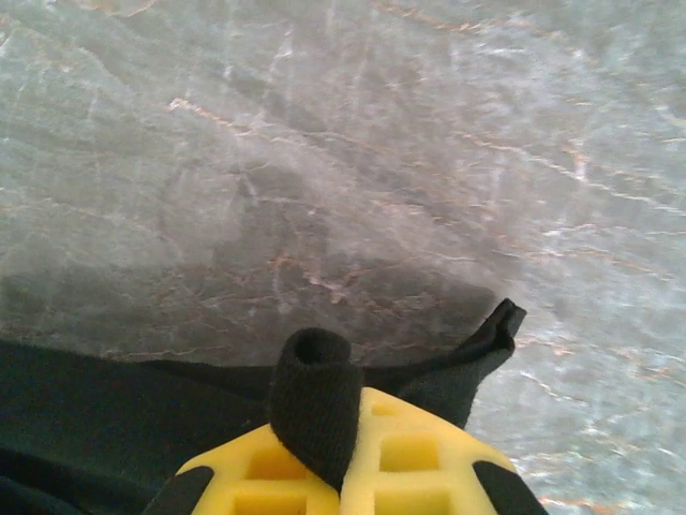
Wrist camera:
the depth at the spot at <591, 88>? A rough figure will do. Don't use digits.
Two hundred five millimetres
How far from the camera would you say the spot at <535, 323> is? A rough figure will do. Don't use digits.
Two hundred nineteen millimetres
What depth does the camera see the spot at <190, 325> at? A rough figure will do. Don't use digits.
One hundred ninety-two millimetres
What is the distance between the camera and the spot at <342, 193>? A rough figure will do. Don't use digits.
One hundred ninety-four millimetres
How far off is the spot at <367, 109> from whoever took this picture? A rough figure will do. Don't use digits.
One hundred ninety millimetres
